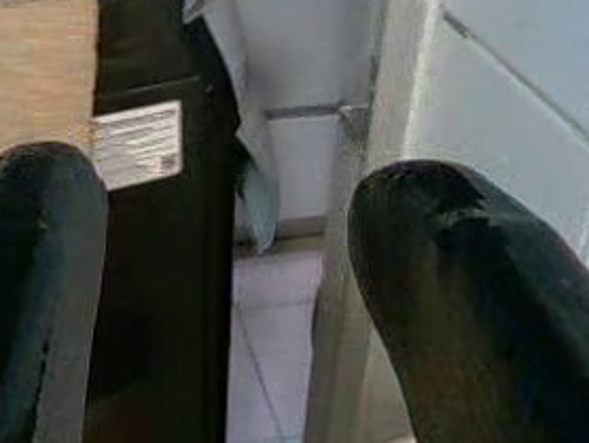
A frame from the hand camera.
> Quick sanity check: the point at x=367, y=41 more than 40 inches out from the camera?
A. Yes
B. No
B
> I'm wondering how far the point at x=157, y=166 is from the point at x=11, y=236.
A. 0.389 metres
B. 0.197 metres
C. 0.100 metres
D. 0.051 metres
A
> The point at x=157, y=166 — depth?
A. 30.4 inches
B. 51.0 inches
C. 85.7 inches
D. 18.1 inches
D
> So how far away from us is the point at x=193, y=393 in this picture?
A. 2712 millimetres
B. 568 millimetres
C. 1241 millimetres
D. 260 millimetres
B
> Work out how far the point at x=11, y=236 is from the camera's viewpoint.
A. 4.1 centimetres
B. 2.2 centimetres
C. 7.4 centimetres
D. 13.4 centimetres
C
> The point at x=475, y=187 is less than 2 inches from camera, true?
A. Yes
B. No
B
